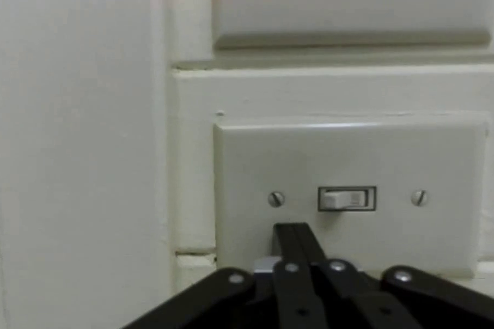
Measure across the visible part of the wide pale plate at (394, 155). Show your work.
Actual span ≈ 11.0 cm
Edges: (215, 195), (480, 195)
Span in pixels = 480 - 215 = 265 px
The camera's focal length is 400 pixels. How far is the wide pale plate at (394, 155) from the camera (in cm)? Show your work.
Depth = focal length · actual span / span in pixels = 400 · 11.0 / 265 = 16.6 cm
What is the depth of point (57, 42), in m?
0.158
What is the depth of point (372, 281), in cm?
12.6
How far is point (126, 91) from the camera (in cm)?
15.9
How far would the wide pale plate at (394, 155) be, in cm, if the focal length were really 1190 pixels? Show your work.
Depth = focal length · actual span / span in pixels = 1190 · 11.0 / 265 = 49.4 cm
